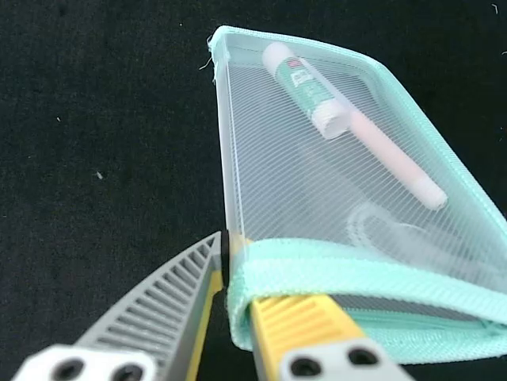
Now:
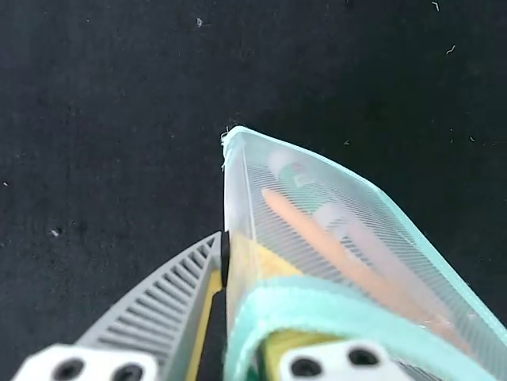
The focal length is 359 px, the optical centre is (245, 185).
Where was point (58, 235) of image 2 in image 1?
[102, 178]
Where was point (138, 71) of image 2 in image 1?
[197, 59]
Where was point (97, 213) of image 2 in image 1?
[141, 165]
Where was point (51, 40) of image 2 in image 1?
[138, 28]
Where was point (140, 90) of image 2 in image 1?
[196, 72]
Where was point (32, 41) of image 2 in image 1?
[124, 26]
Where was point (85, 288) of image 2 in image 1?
[114, 235]
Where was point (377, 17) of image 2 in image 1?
[367, 47]
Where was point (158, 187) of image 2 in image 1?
[196, 149]
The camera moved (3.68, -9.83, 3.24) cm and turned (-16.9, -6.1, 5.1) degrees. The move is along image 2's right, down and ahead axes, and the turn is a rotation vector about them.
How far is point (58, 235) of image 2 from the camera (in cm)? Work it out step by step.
In image 1: (102, 178)
Lens distortion: small
Corrected for the turn = (102, 178) rotated by (16.9, 6.1, -5.1) degrees = (135, 82)
Disparity in y = 82 − 235 = -153 px
Pixels from centre = 82 − 185 = -103 px
Depth = (focal length × move down − pixels from centre × move ahead) ÷ disparity = (359 × (-9.83) − (-103) × 3.24) ÷ (-153) = (-3528.97 − (-333.72)) ÷ (-153) = -3195.25 ÷ (-153) = 20.9 cm
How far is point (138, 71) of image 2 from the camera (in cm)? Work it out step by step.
In image 1: (197, 59)
Lens distortion: small
Corrected for the turn = (197, 59) rotated by (16.9, 6.1, -5.1) degrees = (213, -71)
Disparity in y = -71 − 71 = -142 px
Pixels from centre = -71 − 185 = -256 px
Depth = (focal length × move down − pixels from centre × move ahead) ÷ disparity = (359 × (-9.83) − (-256) × 3.24) ÷ (-142) = (-3528.97 − (-829.44)) ÷ (-142) = -2699.53 ÷ (-142) = 19.0 cm
